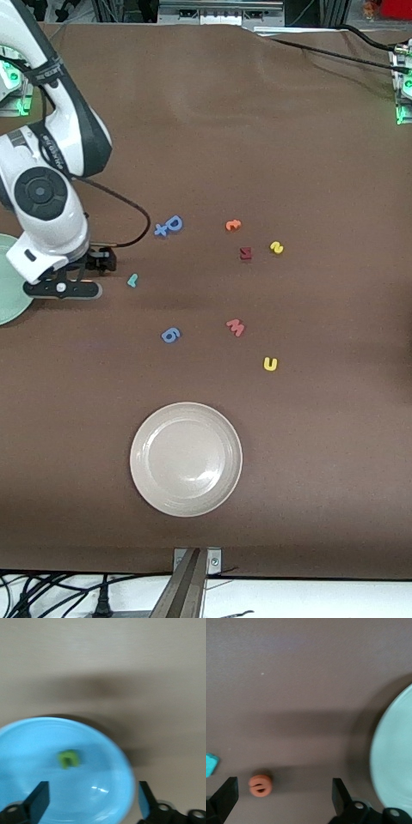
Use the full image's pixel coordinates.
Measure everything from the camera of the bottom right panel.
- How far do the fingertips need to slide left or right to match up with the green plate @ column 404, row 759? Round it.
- right by 15cm
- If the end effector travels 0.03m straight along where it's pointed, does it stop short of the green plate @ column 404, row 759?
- yes
